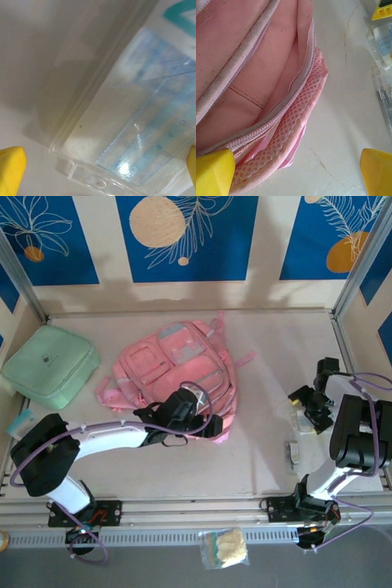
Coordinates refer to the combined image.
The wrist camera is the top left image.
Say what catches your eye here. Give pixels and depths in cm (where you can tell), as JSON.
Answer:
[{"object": "clear plastic case", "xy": [108, 135]}, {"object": "blue ruler", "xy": [165, 122], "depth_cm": 8.5}]

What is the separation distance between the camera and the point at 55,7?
0.230 ft

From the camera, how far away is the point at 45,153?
0.109 metres

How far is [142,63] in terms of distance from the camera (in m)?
0.074

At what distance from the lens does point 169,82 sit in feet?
0.248

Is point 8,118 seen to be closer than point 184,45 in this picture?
No

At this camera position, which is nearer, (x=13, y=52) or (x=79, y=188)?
(x=13, y=52)

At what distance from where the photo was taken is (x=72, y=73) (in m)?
0.081

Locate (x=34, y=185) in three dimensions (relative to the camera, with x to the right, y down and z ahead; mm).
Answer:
(-50, 69, 126)

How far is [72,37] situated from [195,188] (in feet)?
0.334

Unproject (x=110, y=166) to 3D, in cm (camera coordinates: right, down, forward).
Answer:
(0.8, 4.5, 10.4)

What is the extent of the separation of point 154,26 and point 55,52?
0.047 m

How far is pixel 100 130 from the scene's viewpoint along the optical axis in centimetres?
9.3

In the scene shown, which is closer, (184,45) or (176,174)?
(184,45)

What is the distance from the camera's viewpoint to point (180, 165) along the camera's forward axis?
9.5 centimetres

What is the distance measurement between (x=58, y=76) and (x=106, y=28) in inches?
1.33

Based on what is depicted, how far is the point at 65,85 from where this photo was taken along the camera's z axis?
0.280ft

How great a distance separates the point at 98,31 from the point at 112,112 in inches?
1.64
